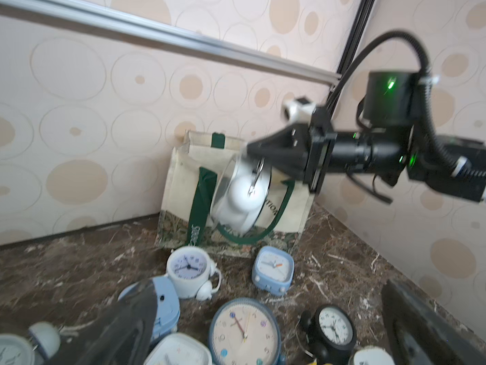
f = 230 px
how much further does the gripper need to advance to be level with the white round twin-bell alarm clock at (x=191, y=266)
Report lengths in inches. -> about 10.7 in
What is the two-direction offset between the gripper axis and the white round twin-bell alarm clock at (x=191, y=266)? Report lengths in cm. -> left: 16.3 cm; down: 31.1 cm
